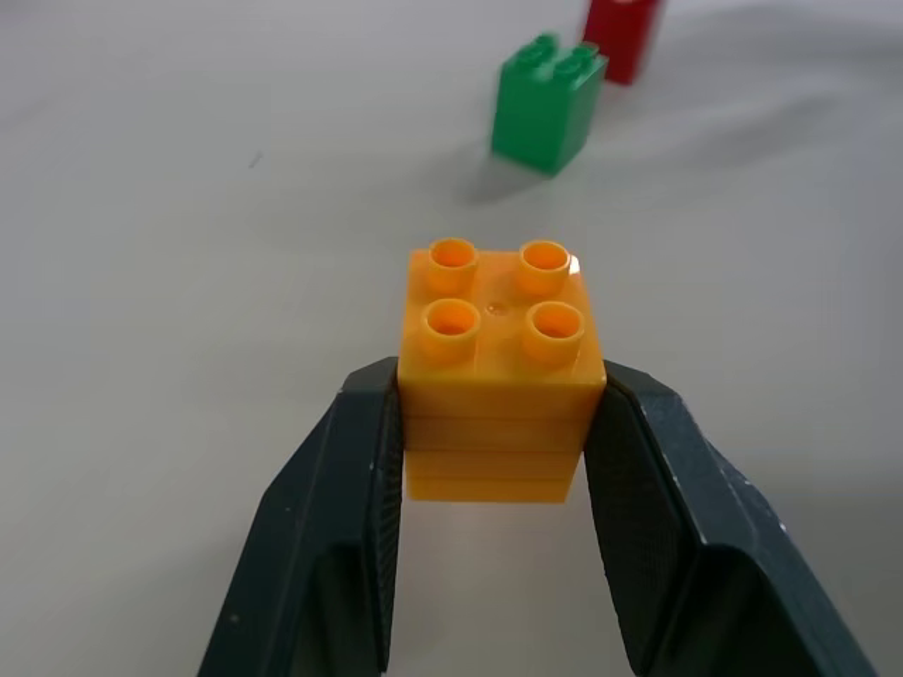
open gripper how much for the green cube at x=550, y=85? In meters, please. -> around 0.038 m
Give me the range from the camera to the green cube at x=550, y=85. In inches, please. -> around 7.9 in
